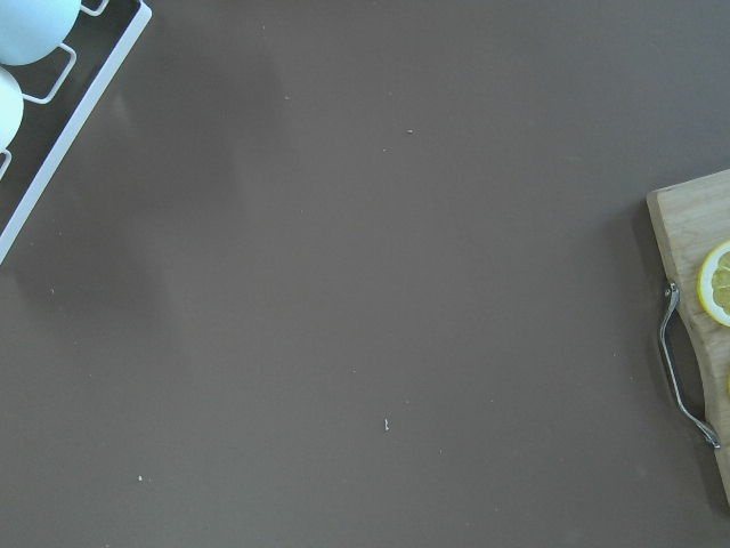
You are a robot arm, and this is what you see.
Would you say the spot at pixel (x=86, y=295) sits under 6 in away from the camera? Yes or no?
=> no
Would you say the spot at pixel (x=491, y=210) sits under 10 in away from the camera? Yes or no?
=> no
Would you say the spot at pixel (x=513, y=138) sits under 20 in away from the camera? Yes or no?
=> yes
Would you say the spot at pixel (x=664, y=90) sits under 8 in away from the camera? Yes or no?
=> no
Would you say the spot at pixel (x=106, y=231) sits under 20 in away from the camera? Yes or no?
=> yes
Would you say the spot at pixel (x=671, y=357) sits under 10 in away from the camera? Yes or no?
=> no
